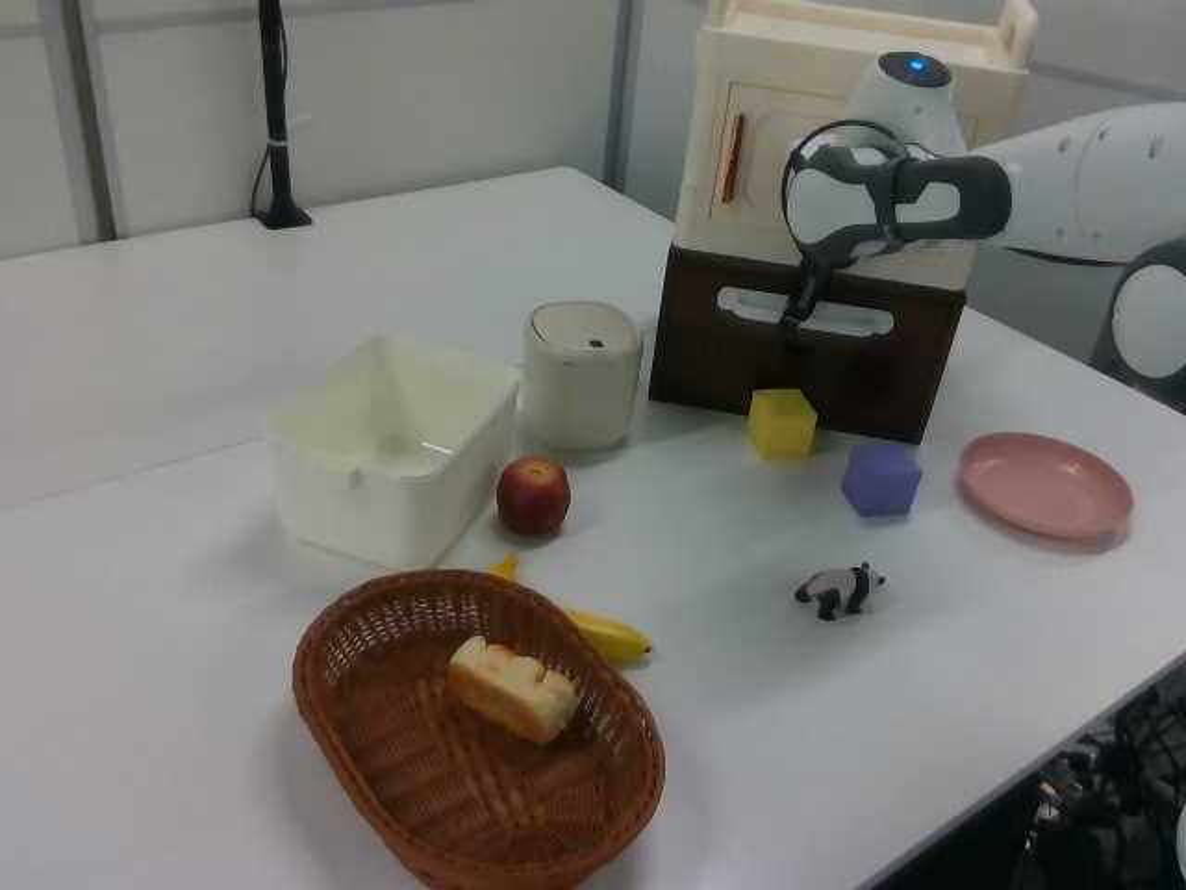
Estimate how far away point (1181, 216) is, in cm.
72.3
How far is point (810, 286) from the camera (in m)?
1.212
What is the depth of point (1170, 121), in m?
0.737
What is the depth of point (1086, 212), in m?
0.785
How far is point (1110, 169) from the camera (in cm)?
76.0
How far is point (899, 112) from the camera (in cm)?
102.2
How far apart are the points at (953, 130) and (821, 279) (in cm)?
23.1
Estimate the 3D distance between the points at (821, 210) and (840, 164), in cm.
4.2
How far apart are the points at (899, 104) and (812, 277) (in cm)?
23.5
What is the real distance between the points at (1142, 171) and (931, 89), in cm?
30.9
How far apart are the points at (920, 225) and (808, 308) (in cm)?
32.2
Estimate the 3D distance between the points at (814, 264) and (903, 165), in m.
0.295
